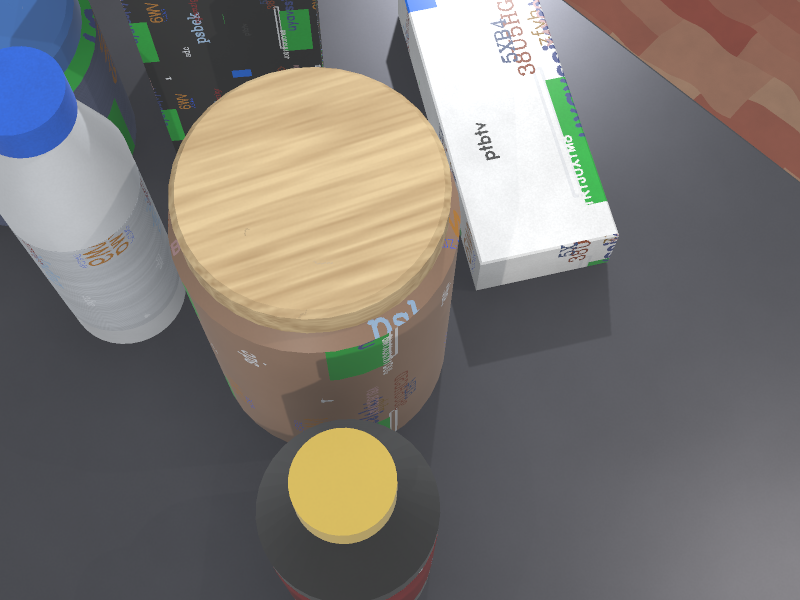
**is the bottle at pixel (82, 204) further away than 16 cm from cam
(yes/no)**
yes

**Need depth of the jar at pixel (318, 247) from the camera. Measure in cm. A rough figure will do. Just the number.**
31

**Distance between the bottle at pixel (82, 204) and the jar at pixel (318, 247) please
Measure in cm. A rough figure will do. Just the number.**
9

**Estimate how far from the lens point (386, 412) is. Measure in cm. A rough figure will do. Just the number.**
40

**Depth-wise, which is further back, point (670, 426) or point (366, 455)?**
point (670, 426)

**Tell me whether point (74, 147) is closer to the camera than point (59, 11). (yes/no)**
yes

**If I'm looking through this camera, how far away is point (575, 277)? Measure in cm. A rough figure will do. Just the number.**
46

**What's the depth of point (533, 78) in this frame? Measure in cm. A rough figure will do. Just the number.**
47

